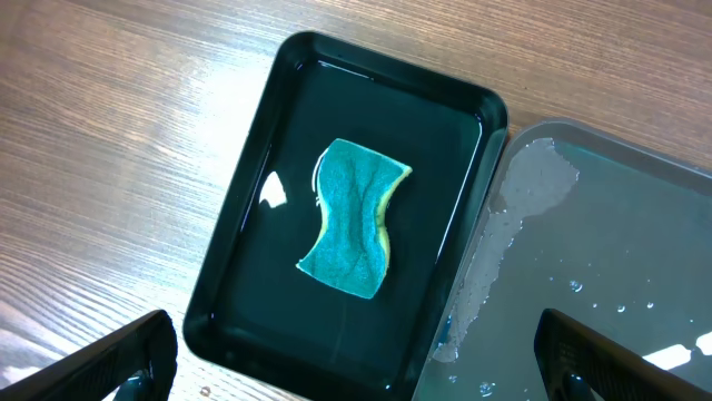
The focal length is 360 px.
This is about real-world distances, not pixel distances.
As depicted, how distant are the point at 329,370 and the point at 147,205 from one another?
21.8 cm

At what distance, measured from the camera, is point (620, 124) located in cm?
30.7

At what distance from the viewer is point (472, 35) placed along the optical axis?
31.4 centimetres

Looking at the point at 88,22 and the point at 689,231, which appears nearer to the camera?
the point at 689,231

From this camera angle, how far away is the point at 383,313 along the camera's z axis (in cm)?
31.0

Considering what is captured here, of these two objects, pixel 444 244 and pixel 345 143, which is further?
pixel 444 244

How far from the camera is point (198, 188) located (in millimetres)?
321

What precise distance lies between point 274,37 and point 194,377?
0.311 meters

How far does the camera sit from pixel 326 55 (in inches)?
11.95

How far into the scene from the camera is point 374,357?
309mm

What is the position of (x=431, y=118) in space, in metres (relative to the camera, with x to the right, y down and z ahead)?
(0.064, -0.071, 0.311)

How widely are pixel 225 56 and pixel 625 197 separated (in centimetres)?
36.9

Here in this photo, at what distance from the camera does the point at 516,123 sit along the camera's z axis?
12.25 inches

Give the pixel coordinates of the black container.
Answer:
(257, 245)

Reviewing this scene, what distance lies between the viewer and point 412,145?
0.311m

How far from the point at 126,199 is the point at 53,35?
0.169m

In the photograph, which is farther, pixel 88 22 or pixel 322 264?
pixel 88 22

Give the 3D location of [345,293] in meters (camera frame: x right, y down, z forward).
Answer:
(-0.009, 0.079, 0.311)
